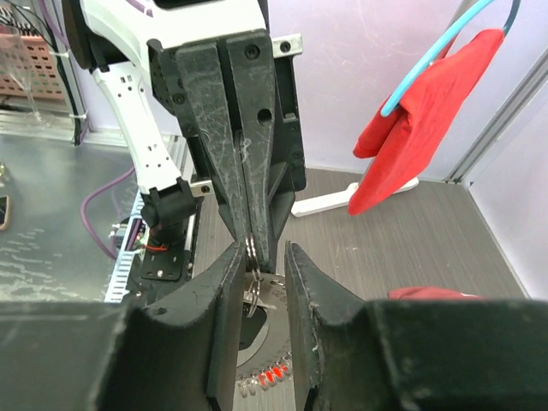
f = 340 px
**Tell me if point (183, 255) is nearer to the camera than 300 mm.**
no

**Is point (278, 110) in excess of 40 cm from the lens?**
no

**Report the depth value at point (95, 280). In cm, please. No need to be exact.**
58 cm

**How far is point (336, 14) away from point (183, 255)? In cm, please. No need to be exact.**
55 cm

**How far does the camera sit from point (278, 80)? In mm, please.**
200 mm

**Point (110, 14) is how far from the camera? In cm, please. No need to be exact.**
37 cm

